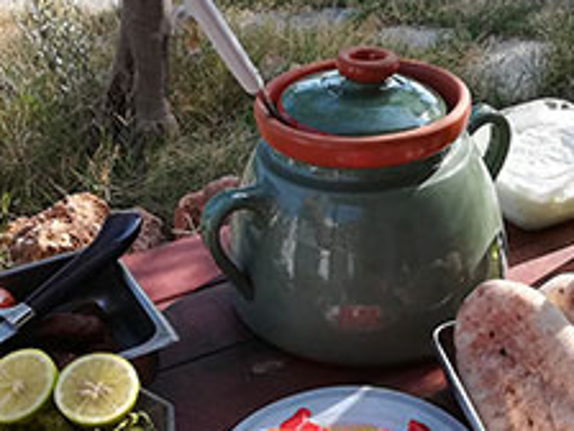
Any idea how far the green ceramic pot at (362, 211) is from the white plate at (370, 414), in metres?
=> about 0.166 m
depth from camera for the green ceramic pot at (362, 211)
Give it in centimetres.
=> about 114.7 cm
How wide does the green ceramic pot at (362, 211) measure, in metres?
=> about 0.264 m
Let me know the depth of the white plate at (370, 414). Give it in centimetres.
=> about 115.7 cm
